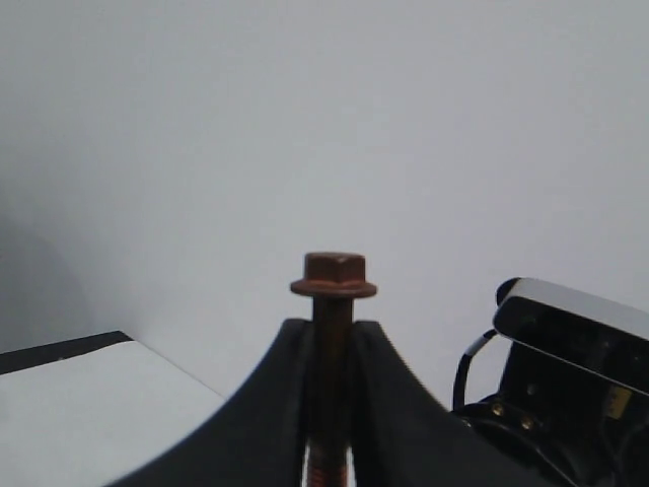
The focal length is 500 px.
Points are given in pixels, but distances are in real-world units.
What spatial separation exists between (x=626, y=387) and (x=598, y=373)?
1.3cm

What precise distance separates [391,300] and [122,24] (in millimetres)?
551

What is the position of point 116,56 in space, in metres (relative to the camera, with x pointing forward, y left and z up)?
(0.746, 0.309, 0.245)

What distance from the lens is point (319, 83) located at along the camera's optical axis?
622 mm

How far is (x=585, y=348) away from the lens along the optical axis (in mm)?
205

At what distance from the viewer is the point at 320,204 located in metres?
0.647

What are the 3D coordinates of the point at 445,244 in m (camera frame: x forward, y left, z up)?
(0.587, -0.141, -0.026)

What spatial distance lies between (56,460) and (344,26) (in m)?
0.569

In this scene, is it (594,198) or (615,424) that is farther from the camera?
(594,198)

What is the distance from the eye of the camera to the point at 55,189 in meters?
0.820

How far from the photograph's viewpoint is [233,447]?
0.067 metres

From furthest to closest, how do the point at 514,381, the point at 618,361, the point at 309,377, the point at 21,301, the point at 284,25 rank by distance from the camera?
the point at 21,301
the point at 284,25
the point at 514,381
the point at 618,361
the point at 309,377

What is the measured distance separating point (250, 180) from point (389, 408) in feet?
2.044

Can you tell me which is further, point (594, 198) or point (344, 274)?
point (594, 198)

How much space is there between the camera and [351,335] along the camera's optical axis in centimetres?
10.8

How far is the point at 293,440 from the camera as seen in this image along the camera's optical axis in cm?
7.6

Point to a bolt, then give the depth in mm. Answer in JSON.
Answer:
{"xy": [333, 305], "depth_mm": 114}

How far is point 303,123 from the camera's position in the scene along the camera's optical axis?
2.099 ft
